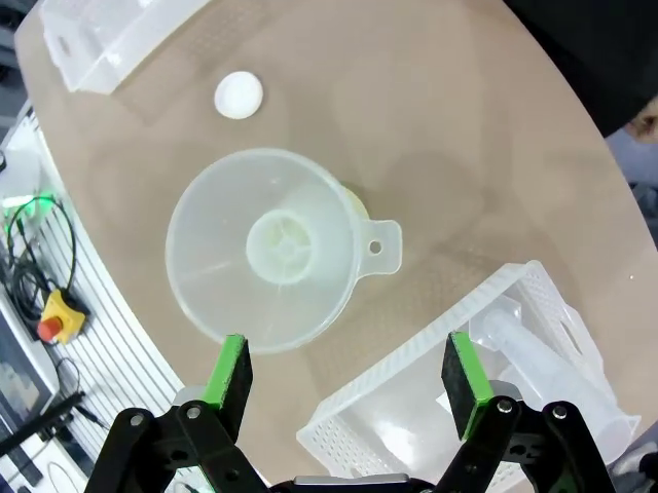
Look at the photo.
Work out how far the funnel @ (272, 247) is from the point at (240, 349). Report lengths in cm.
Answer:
Around 10.8 cm
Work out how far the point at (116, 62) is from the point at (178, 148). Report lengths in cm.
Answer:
Around 14.4 cm
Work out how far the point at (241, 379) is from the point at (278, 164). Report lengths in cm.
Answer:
Around 10.6 cm
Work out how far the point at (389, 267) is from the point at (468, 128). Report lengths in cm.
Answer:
Around 26.0 cm
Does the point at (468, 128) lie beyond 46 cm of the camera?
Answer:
No
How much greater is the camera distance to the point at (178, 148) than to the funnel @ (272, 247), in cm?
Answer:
Around 17.3 cm
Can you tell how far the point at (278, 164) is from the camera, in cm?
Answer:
Around 18.1 cm
